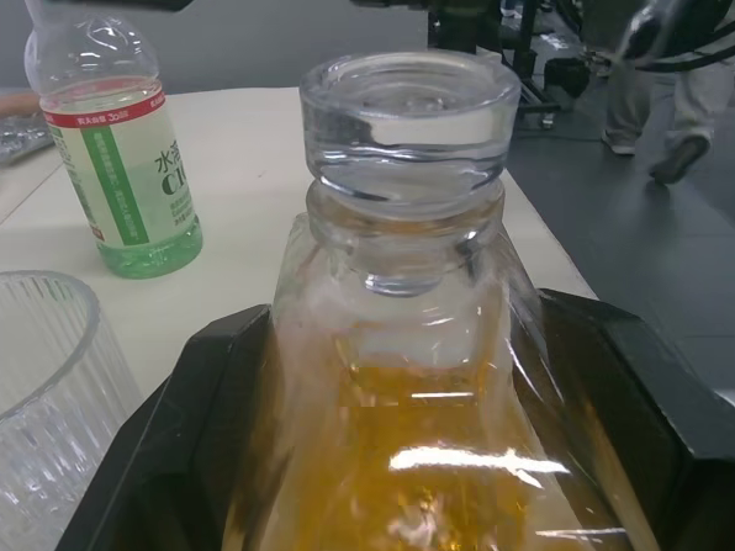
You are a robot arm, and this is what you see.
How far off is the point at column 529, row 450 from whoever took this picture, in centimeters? about 7.2 cm
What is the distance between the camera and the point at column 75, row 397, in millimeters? about 110 mm
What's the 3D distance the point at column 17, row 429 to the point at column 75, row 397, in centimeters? about 1.3 cm
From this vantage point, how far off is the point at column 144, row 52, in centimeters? about 24.9 cm
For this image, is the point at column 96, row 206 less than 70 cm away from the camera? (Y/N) Y
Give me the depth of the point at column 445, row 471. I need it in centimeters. about 7.2 cm
